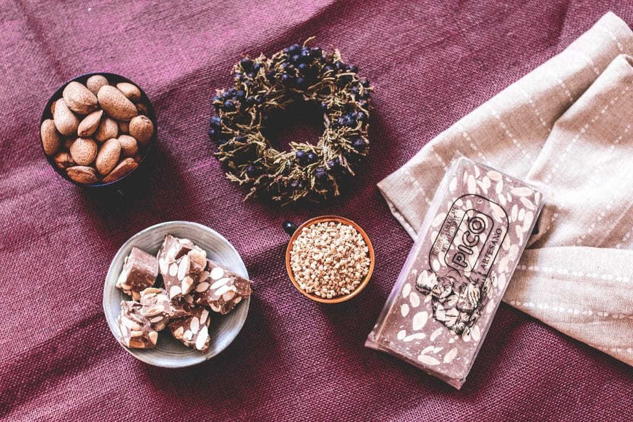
Query: what length is the almond in shell at x=115, y=104
I need it in cm.
Result: approximately 3.4 centimetres
Query: Checking: how far is the chocolate bar block at x=458, y=270 from the terracotta bowl at x=337, y=220 (cm)?
Result: approximately 10.6 centimetres
Query: What distance is the white ceramic bowl at x=165, y=339 from the camera at (cm)?
Result: approximately 61.9 centimetres
Query: Can the hand, opened 32 centimetres, get around the dried wreath at x=280, y=94? Write 1 for yes and 0 for no.
Result: 1
Query: how wide the black ceramic bowl at x=112, y=82 is (cm)?
Result: approximately 9.4 centimetres
Query: How broad is the chocolate bar block at x=458, y=270 (cm)?
Result: approximately 8.2 centimetres
